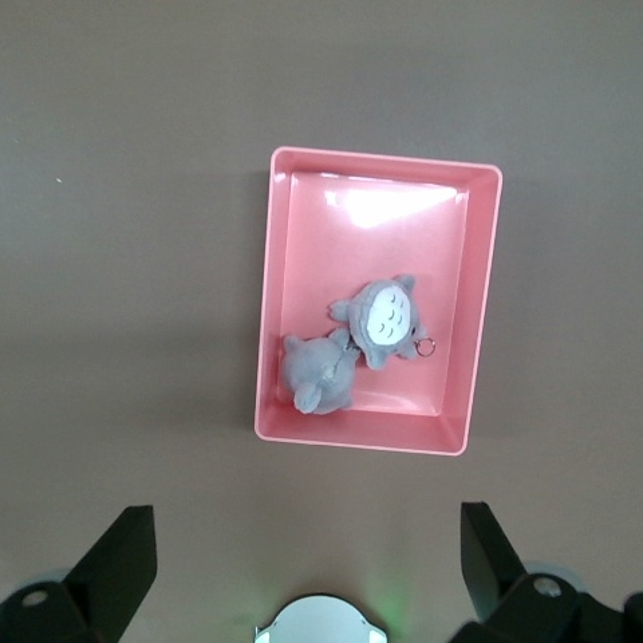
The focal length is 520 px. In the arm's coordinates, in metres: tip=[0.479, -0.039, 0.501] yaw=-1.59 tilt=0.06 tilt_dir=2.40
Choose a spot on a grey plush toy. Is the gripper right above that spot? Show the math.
Grey plush toy: pixel (382, 318)
Going straight down, the gripper lands at: (343, 310)
Gap right in the picture ~ 0.045 m
Gap up in the picture ~ -0.003 m
Picture right, in the arm's axes = (cos(yaw), sin(yaw)) = (cos(-1.59), sin(-1.59)) = (-0.019, -1.000)
Picture up, in the arm's axes = (-sin(yaw), cos(yaw)) = (1.000, -0.019)
Move = gap right * picture right + gap up * picture up = 0.045 * (-0.019, -1.000) + (-0.003) * (1.000, -0.019) = (-0.004, -0.045) m
Target = tip + move = (0.479, -0.039) + (-0.004, -0.045) = (0.475, -0.084) m
Length of the move = sqrt((-0.004)**2 + (-0.045)**2) = 0.045 m
Lined up (within 0.02 m)? 0.045 >= 0.02, so no
